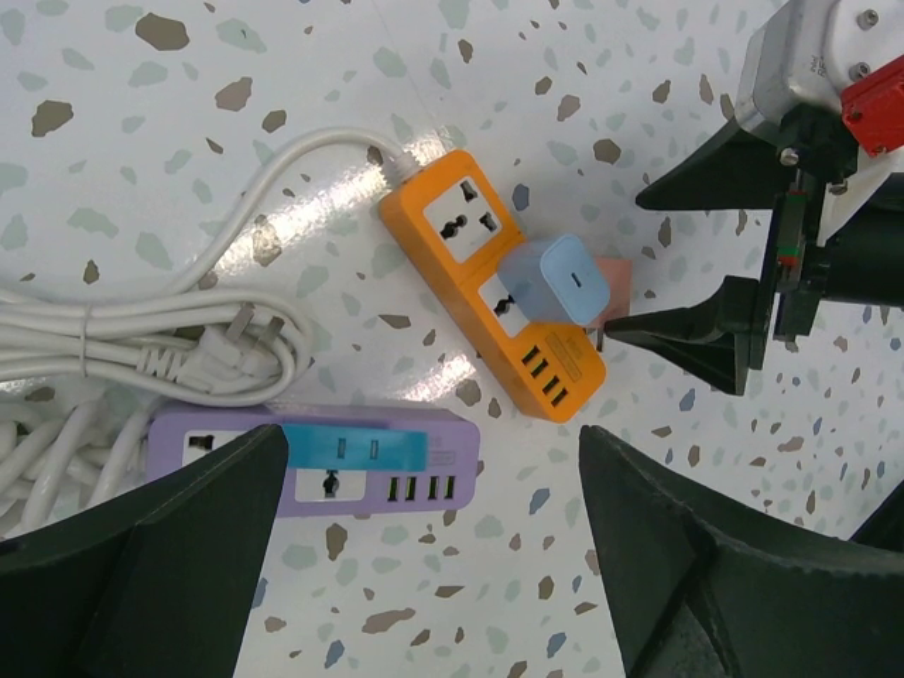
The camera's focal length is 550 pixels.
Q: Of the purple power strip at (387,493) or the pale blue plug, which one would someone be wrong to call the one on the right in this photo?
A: the purple power strip
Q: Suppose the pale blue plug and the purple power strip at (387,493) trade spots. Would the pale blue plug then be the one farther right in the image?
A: no
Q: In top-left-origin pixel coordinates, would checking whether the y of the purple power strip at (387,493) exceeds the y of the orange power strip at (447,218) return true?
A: yes
